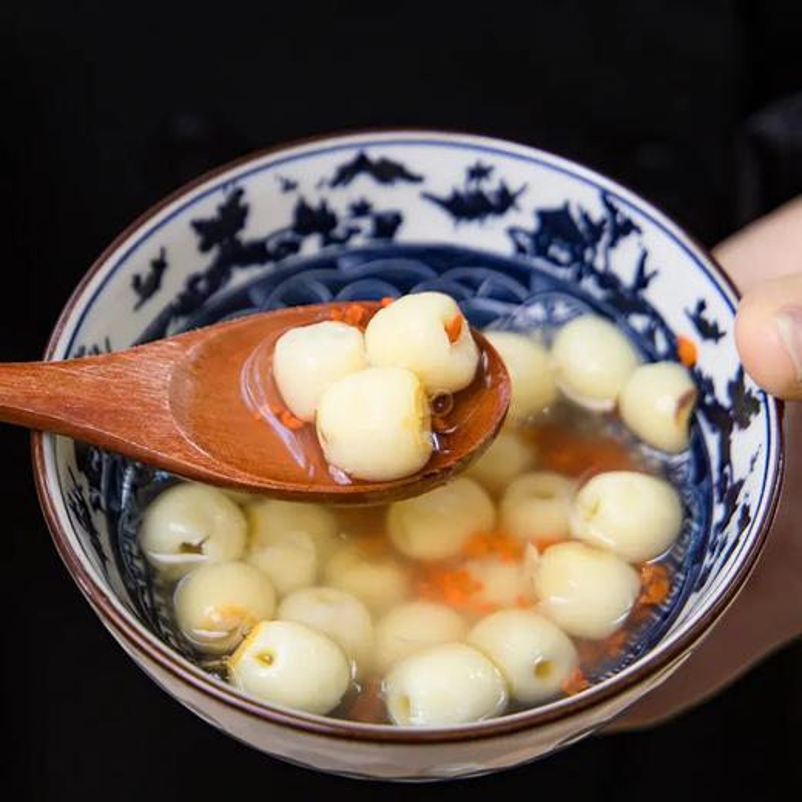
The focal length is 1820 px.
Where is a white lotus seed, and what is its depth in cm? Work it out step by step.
Location: (444, 688)
Edge pixels: (384, 693), (503, 682)
Apparent size = sqrt((503 - 384)^2 + (693 - 682)^2) = 120 px
Physical size: about 1.7 cm
Depth = focal length * physical size / apparent size = 1820 * 1.7 / 120 = 25.8 cm
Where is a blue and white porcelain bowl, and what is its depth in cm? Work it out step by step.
Location: (497, 279)
Edge pixels: (53, 353), (775, 403)
Apparent size = sqrt((775 - 53)^2 + (403 - 353)^2) = 724 px
Physical size: about 11.8 cm
Depth = focal length * physical size / apparent size = 1820 * 11.8 / 724 = 29.7 cm
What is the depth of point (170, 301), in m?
0.30
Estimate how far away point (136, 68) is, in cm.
38.4
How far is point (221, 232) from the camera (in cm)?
30.0
